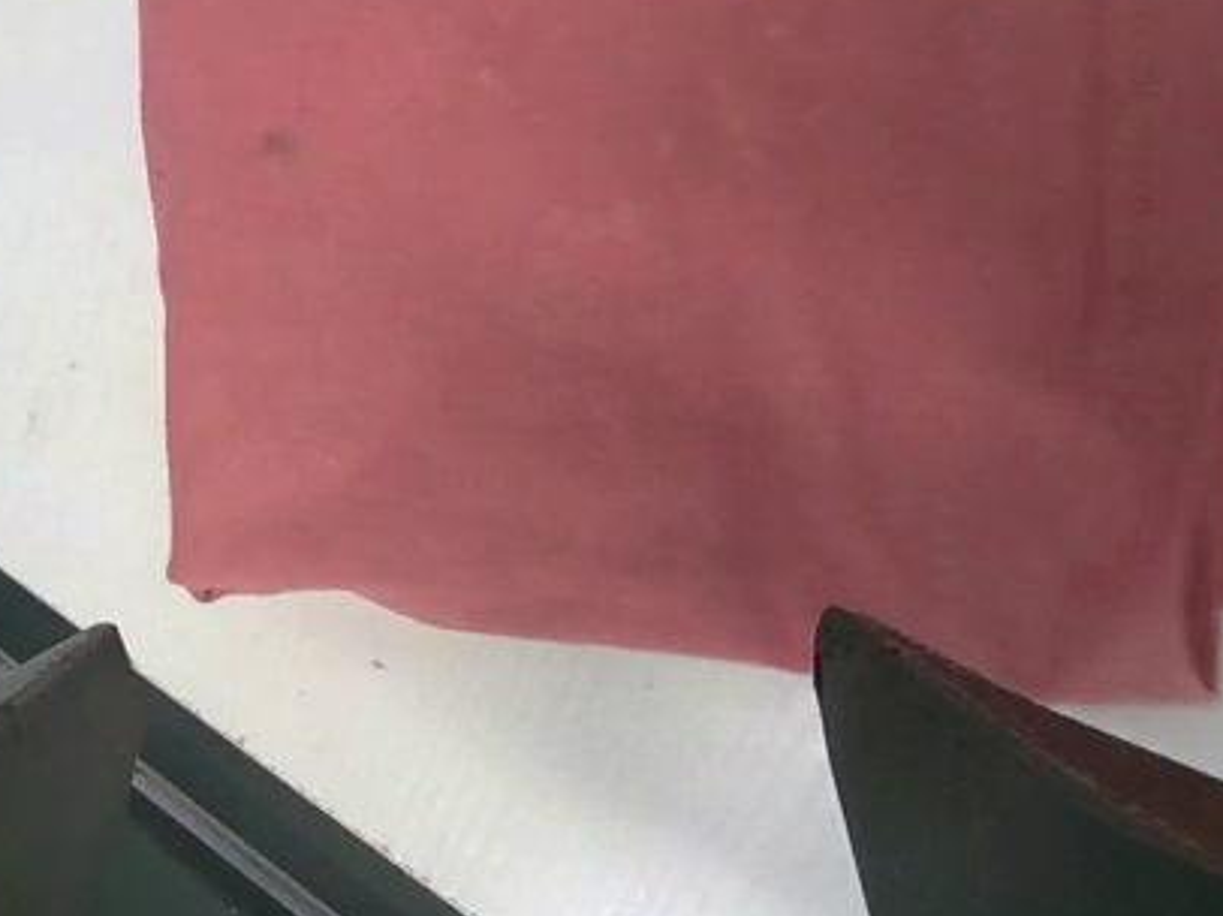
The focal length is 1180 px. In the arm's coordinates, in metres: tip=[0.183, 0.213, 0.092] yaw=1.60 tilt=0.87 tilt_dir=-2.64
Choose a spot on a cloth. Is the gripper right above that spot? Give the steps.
Cloth: at (730, 188)
Spot straight below the gripper: (682, 551)
Gap right in the picture ≈ 0.007 m
Gap up in the picture ≈ 0.066 m
Picture right, in the arm's axes = (cos(yaw), sin(yaw)) = (cos(1.60), sin(1.60)) = (-0.029, 1.000)
Picture up, in the arm's axes = (-sin(yaw), cos(yaw)) = (-1.000, -0.029)
Move = gap right * picture right + gap up * picture up = 0.007 * (-0.029, 1.000) + 0.066 * (-1.000, -0.029) = (-0.066, 0.005) m
New position = tip + move = (0.183, 0.213) + (-0.066, 0.005) = (0.117, 0.218) m
Distance to move = sqrt((-0.066)^2 + 0.005^2) = 0.066 m
Lined up (within 0.02 m)? 0.066 >= 0.02, so no
